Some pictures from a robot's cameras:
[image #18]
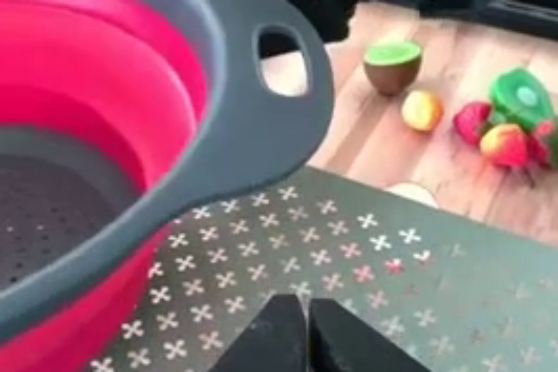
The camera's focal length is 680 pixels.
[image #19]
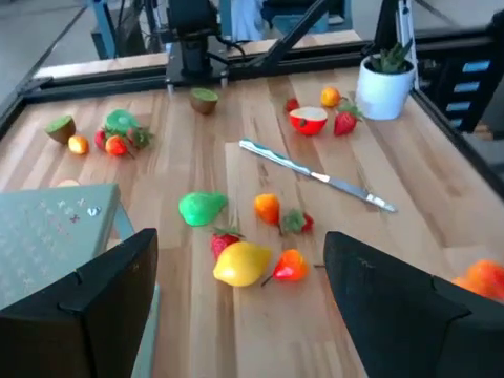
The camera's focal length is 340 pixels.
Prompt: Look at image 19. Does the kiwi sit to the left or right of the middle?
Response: left

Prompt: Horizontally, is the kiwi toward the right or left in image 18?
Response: right

